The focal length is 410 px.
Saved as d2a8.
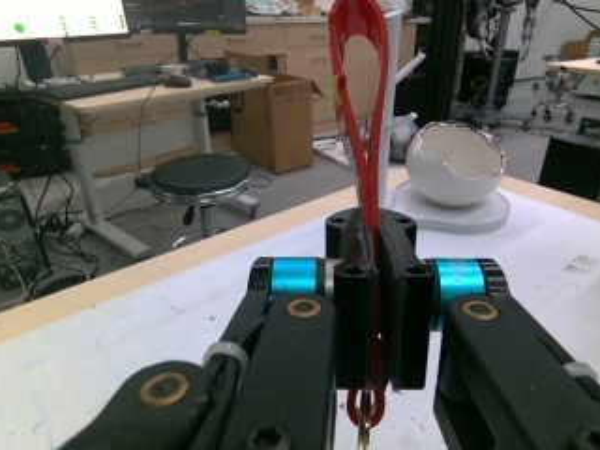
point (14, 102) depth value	7.3 ft
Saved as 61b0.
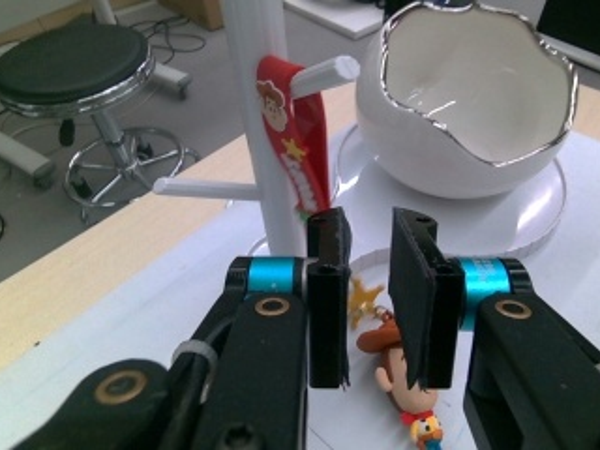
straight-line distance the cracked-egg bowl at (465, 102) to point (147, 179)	3.5 ft
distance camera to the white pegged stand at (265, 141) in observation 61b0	0.5 ft
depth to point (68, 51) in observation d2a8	7.2 ft
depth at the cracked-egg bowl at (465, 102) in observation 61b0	0.9 ft
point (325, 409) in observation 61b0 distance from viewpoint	0.7 ft
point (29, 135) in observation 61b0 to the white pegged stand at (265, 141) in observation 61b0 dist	5.3 ft
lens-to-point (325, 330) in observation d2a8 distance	0.2 ft
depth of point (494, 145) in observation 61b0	0.9 ft
